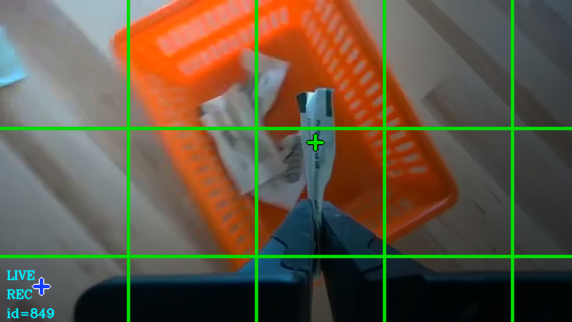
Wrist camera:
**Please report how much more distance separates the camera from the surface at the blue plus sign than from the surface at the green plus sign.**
Estimated 96 mm.

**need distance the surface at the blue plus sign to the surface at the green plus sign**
Just about 215 mm.

